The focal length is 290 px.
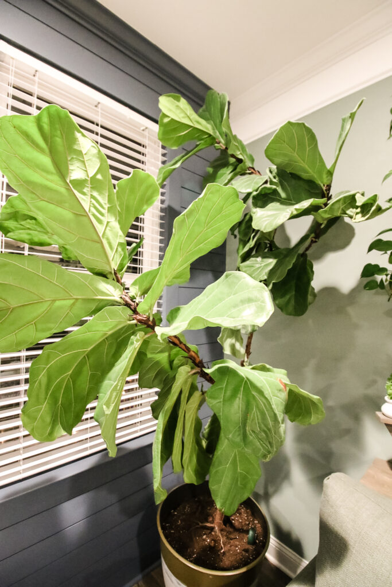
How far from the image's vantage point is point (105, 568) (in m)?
1.25

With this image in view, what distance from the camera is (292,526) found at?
1.38 m

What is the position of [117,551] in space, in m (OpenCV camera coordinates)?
(-0.35, 1.14, 1.28)

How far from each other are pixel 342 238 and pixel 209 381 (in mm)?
872

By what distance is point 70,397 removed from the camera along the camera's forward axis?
27.3 inches

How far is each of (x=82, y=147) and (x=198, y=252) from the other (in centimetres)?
31

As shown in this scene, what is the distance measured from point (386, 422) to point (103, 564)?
1.30m

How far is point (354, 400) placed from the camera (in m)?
1.21

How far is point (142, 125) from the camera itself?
4.62ft

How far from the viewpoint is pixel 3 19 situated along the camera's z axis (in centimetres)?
99

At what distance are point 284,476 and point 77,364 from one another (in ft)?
4.17

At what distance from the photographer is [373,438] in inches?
45.4

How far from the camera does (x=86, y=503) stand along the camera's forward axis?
119 cm

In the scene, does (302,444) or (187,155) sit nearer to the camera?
(187,155)

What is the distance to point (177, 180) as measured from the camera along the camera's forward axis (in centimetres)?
154

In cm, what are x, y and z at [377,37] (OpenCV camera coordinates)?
(73, -104, 117)

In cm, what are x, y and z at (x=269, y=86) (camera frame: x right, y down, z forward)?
(38, -108, 151)

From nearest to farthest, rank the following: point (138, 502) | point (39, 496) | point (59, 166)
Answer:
1. point (59, 166)
2. point (39, 496)
3. point (138, 502)

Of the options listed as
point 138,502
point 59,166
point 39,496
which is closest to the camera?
point 59,166

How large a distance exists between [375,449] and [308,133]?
1198 millimetres

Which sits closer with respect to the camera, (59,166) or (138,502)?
(59,166)

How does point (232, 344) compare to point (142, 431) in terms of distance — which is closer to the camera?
point (232, 344)

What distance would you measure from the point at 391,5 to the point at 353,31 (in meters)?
0.14
